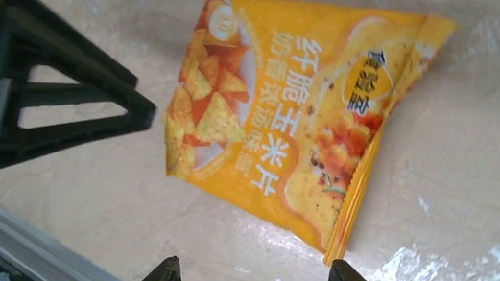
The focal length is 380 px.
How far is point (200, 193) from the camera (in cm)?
26.6
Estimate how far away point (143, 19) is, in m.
0.279
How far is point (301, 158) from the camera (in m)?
0.204
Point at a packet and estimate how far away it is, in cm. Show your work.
Location: (290, 88)
Edges: (236, 204), (334, 6)
Apparent size = √((334 - 236)² + (204 - 6)²) = 221 px
Real size ≈ 12.6 cm
Distance from the camera = focal length × real size / apparent size = 380 × 12.6 / 221 = 21.7 cm
